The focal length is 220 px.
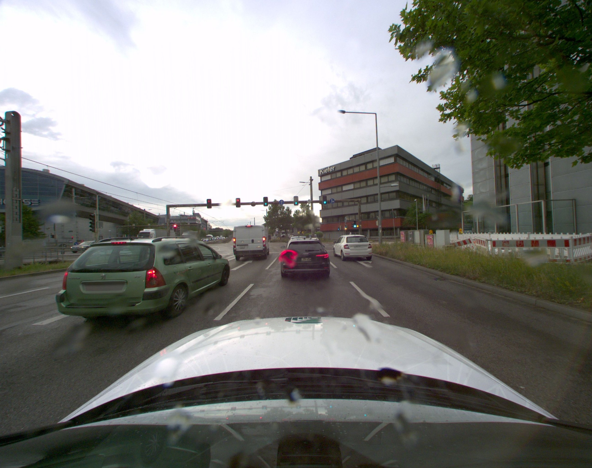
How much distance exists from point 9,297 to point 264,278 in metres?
6.84

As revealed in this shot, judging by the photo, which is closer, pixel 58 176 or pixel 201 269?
pixel 201 269

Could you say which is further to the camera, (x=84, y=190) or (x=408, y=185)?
(x=84, y=190)

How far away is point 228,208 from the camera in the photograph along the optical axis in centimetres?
2524

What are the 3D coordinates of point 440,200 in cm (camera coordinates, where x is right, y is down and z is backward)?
(4307, -979, -6779)

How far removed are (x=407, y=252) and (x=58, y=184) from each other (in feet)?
241

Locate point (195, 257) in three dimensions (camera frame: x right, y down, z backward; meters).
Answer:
(-2.57, 0.61, -5.43)

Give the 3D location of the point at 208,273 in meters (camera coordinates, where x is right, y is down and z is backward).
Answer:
(-2.32, 1.02, -5.63)

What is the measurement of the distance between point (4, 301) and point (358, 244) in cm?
1251

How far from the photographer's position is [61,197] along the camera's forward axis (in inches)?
2007

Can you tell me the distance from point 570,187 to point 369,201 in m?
38.4

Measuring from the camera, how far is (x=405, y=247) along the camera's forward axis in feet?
43.0

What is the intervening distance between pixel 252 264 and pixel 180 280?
7.73m

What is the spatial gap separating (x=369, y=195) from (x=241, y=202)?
1448 inches

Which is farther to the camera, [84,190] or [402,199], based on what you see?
[84,190]

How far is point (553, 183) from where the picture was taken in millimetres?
16468

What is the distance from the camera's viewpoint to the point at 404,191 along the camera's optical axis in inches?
1982

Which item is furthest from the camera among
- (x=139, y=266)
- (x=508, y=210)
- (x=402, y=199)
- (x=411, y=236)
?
(x=402, y=199)

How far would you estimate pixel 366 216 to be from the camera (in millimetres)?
54473

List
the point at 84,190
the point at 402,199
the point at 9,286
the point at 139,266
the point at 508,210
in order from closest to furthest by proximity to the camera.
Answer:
1. the point at 139,266
2. the point at 9,286
3. the point at 508,210
4. the point at 402,199
5. the point at 84,190

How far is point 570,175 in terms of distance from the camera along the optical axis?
50.9 feet

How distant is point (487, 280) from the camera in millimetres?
6184

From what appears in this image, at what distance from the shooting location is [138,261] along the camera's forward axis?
3715 mm
